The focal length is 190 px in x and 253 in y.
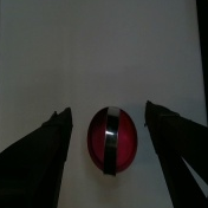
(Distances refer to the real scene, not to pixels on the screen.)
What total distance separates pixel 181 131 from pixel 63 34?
0.645 feet

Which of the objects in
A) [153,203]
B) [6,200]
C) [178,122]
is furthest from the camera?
[153,203]

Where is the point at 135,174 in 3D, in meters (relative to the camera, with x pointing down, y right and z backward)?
(0.065, 0.039, -0.233)

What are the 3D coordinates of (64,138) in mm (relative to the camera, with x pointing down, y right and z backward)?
(18, -27, -126)

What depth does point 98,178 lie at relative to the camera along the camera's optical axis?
23.4 cm

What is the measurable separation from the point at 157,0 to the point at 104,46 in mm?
85

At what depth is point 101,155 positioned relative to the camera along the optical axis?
0.218m

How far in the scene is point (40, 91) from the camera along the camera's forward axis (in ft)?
0.803

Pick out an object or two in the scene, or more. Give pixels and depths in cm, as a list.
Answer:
- dough [122,143]: 21.7 cm

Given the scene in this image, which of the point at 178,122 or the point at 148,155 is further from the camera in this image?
the point at 148,155

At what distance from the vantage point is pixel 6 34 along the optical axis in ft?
0.827

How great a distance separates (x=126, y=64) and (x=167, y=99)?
0.201 ft

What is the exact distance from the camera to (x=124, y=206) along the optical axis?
0.231m

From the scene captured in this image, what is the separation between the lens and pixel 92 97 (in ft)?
0.791

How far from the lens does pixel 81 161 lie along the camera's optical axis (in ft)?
0.777

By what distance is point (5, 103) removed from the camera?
246 millimetres

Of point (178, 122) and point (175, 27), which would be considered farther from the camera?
point (175, 27)

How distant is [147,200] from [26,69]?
0.661 ft
